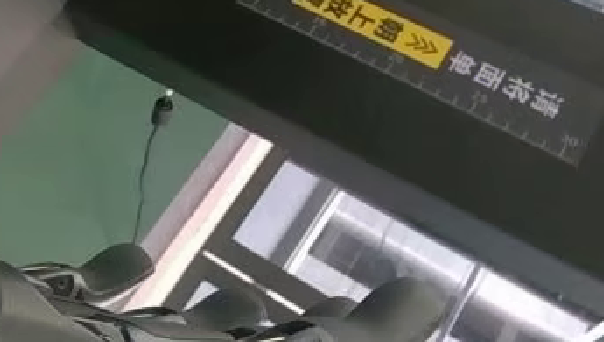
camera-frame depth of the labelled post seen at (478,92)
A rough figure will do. About 37 cm
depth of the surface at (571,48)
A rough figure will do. About 38 cm
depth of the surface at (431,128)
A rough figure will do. About 36 cm
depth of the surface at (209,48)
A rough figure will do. About 39 cm
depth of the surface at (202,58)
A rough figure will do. About 39 cm
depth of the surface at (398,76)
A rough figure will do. About 38 cm
